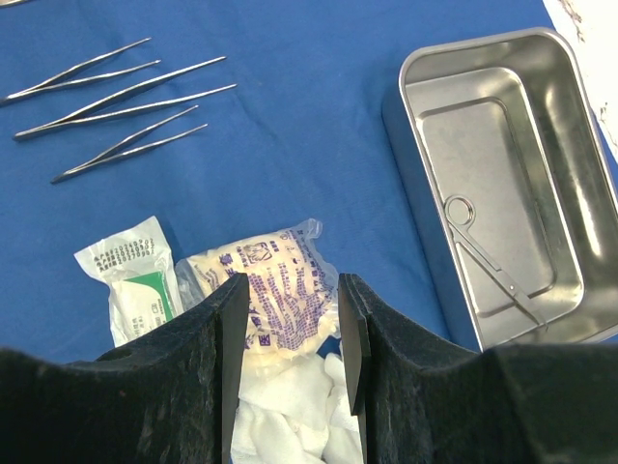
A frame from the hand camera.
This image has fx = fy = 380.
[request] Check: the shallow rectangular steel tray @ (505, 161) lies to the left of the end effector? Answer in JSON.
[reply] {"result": false}
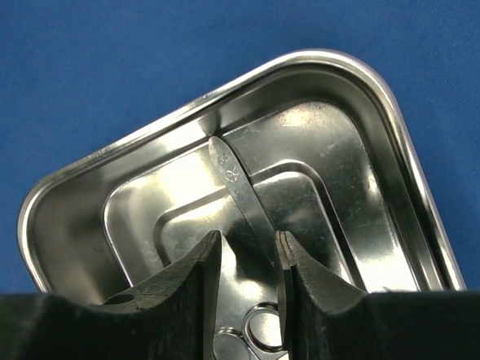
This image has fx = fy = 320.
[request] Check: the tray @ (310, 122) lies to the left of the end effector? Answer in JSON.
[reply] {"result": false}
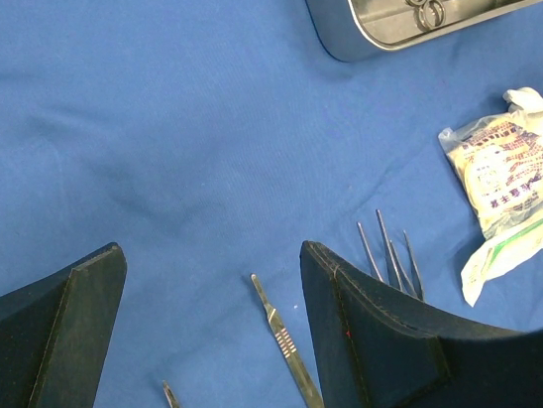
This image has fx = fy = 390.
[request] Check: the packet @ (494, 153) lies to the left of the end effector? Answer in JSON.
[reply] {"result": false}
